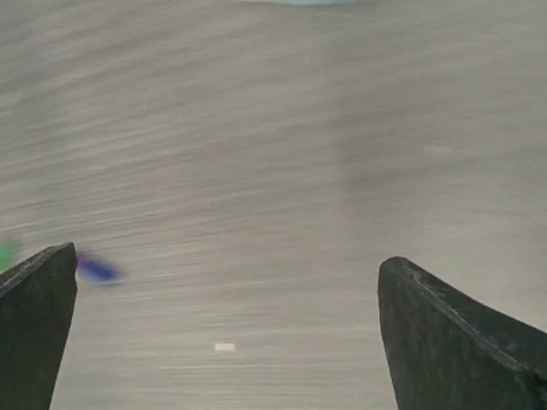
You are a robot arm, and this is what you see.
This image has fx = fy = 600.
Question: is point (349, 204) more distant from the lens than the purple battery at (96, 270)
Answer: no

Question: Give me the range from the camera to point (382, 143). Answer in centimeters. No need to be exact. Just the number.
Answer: 32

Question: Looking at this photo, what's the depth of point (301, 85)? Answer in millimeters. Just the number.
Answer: 338

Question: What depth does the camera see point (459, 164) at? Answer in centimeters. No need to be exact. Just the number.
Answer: 31

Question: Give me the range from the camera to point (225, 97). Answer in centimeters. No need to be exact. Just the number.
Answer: 36

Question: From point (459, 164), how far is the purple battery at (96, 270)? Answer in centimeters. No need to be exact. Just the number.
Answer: 24

